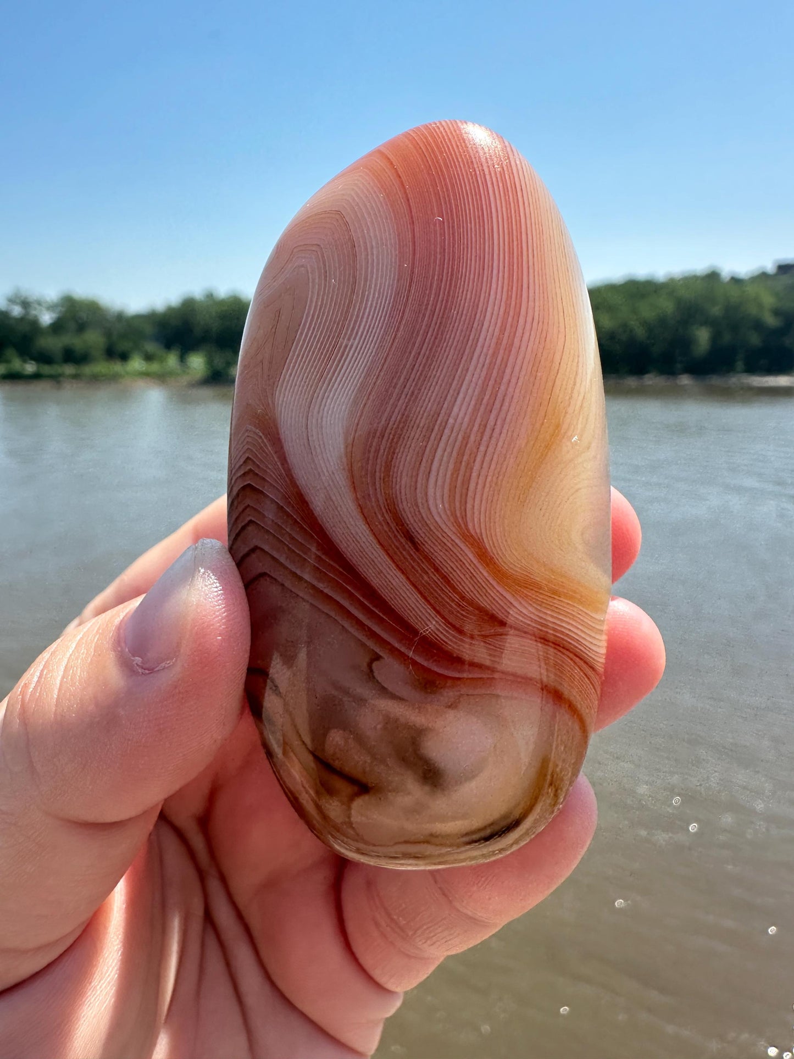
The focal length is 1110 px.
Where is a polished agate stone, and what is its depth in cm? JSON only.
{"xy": [425, 503], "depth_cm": 12.4}
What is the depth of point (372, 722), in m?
0.124
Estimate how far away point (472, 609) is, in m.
0.125
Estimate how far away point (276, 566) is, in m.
0.130
